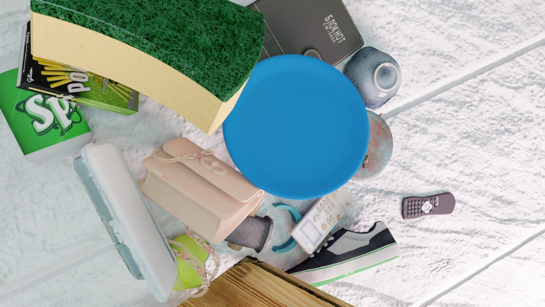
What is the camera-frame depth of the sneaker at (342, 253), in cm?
69.5
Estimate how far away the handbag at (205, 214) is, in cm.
59.6
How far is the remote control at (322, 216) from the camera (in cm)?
68.4
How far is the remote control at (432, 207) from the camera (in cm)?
77.6
